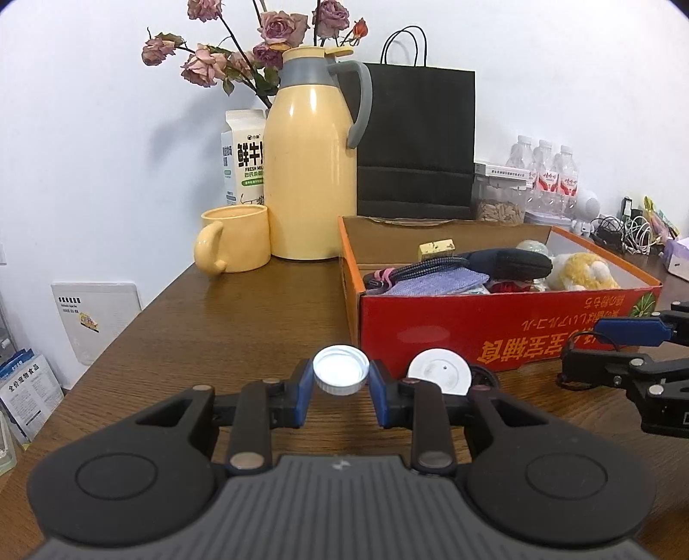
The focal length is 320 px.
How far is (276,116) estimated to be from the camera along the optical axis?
1.282 ft

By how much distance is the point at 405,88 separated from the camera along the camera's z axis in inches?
19.32

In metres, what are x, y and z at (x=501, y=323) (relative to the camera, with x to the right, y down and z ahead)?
(0.109, 0.025, 0.201)

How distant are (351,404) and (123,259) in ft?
2.71

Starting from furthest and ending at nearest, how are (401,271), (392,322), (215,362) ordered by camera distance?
(401,271), (215,362), (392,322)

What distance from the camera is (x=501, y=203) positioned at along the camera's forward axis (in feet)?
1.80

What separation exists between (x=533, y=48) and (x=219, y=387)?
0.89 m

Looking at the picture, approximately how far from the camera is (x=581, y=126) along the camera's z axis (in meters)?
0.57

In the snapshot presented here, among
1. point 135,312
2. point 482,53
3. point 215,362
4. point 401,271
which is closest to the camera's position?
point 215,362

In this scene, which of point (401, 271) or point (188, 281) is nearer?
point (401, 271)

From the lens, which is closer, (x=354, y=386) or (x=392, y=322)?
(x=354, y=386)

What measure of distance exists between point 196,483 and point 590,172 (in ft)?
3.12

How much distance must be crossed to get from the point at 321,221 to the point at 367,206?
0.537ft

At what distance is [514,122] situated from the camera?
0.59m

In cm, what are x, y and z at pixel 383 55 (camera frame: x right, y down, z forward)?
(8.5, -47.9, 53.4)

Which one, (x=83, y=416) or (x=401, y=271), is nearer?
(x=83, y=416)

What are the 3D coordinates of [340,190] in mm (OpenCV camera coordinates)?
(-2, -136, 434)

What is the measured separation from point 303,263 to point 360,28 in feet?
1.19

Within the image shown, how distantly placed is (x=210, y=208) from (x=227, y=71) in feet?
1.10

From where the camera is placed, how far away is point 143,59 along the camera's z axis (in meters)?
0.39

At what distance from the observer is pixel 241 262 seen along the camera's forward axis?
16.37 inches

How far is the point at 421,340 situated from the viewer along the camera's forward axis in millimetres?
203

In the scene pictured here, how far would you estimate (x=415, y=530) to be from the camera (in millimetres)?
40
